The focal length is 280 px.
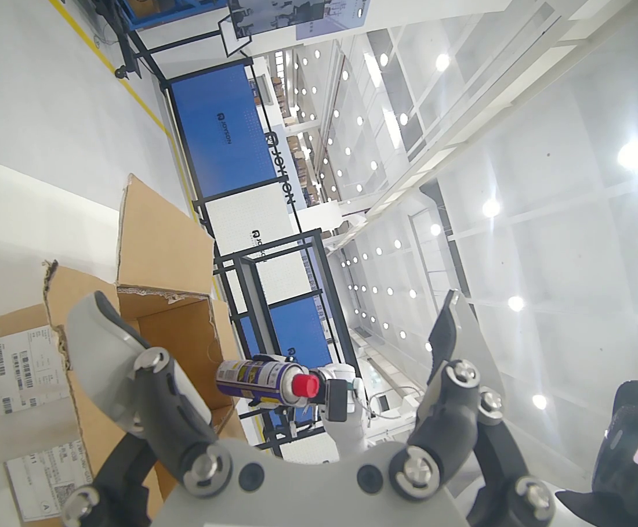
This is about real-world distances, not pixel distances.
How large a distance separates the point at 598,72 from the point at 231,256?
5.589 meters

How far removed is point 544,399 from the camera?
14.376 ft

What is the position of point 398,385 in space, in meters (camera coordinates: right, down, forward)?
(1.830, 2.796, 6.240)

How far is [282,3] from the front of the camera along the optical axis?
90.85 inches

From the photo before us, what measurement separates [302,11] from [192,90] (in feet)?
5.470

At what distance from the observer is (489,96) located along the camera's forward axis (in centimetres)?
413.6

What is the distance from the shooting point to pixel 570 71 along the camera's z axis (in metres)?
3.937

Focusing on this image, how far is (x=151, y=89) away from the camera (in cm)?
290.6

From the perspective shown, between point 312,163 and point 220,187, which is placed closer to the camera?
point 220,187

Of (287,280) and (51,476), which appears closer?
(51,476)

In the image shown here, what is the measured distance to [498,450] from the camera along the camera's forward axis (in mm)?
70

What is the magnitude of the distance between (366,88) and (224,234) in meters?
4.096

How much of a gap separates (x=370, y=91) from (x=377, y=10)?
2.156 metres

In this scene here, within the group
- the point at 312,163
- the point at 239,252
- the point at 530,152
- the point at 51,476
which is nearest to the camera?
the point at 51,476

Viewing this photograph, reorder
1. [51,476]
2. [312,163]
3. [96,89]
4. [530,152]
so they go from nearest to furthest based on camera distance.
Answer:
[51,476]
[96,89]
[530,152]
[312,163]

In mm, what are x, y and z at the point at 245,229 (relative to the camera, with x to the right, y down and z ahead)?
(-861, -397, 3273)

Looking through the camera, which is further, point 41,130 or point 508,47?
point 508,47

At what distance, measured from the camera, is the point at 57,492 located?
0.709ft

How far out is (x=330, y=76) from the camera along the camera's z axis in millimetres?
5412

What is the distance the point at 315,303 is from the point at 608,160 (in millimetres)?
4480

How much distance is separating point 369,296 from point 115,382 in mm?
7297

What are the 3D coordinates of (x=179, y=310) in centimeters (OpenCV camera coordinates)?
(-28.2, 9.5, 54.6)

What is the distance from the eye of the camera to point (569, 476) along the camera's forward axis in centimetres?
386.2
